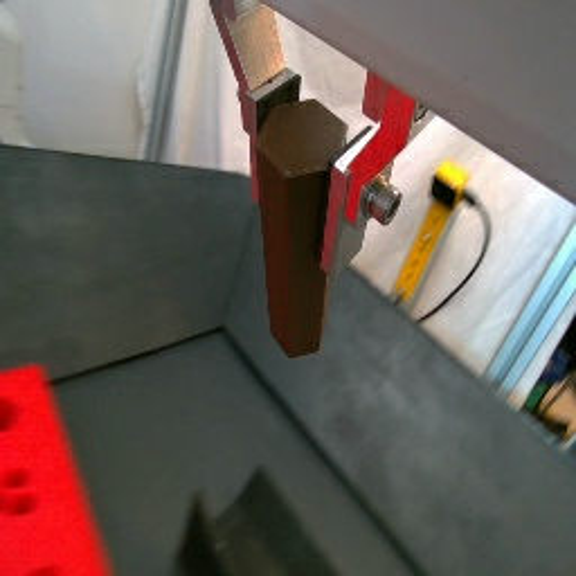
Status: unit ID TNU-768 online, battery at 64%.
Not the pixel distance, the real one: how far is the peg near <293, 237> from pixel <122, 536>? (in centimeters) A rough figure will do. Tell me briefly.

Just about 31 cm.

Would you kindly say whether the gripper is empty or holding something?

The gripper is holding an object between its fingers.

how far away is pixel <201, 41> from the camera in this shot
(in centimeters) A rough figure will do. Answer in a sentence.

Its depth is about 92 cm.

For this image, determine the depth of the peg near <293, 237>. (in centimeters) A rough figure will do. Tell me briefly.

Somewhere near 13 cm.

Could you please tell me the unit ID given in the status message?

TNU-768

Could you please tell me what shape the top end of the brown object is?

A hexagon

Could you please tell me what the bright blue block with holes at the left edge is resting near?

The block with holes is red, not blue; it's by the grey bin's floor.

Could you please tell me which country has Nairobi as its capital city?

Kenya

